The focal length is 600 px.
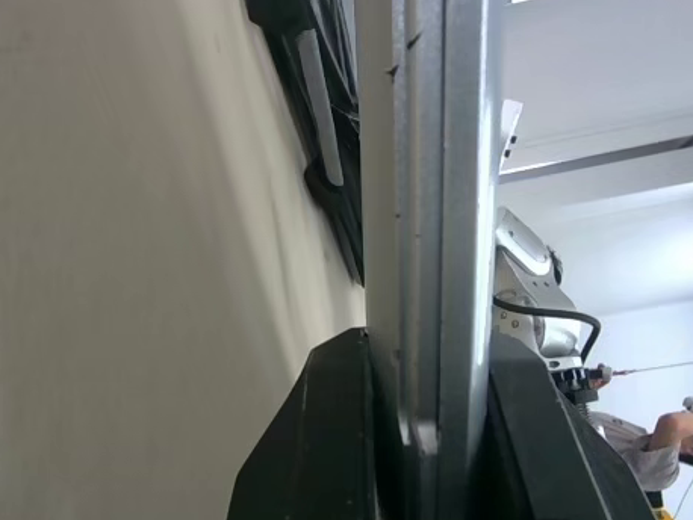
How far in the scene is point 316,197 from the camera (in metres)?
0.38

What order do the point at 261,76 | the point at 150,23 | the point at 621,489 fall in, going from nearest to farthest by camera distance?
the point at 621,489
the point at 150,23
the point at 261,76

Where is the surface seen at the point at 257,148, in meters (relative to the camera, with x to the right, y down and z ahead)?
(-0.040, -0.050, 0.277)

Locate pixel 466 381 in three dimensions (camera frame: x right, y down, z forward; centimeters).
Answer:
(1.3, 1.3, 6.2)

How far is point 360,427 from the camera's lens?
6.5 cm

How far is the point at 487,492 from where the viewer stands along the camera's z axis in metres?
0.06

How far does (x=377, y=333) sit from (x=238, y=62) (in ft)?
0.77

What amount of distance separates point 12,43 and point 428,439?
11.6 centimetres

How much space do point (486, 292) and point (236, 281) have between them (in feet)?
0.54

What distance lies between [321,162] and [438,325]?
32.9 cm

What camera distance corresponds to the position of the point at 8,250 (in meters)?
0.11

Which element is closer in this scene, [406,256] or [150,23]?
[406,256]

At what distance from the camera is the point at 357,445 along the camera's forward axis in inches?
2.44

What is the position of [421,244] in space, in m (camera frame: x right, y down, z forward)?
(0.008, -0.002, 0.060)

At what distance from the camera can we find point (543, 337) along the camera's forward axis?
38.4 centimetres

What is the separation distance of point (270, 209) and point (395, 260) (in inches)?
8.56

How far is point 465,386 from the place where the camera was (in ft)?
0.20

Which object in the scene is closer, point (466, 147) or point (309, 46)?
point (466, 147)

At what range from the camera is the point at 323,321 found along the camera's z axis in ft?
1.09

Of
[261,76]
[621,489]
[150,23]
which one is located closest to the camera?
[621,489]

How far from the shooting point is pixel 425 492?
0.212ft
